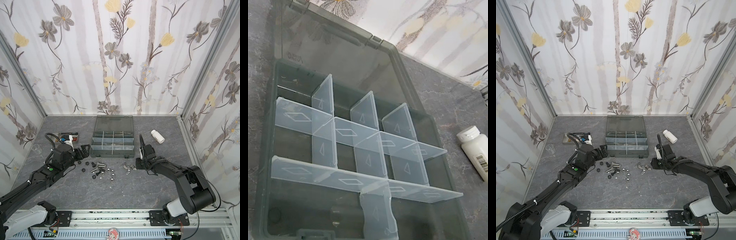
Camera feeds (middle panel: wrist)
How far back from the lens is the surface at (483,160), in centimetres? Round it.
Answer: It's roughly 55 centimetres from the lens.
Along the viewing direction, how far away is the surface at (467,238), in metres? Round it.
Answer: Roughly 0.36 metres.
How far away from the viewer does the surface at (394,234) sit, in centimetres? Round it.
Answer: Around 27 centimetres.
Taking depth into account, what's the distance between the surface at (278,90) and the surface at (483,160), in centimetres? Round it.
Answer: The distance is about 43 centimetres.
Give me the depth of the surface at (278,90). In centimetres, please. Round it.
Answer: Maybe 31 centimetres.
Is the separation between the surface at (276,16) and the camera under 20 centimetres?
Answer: no
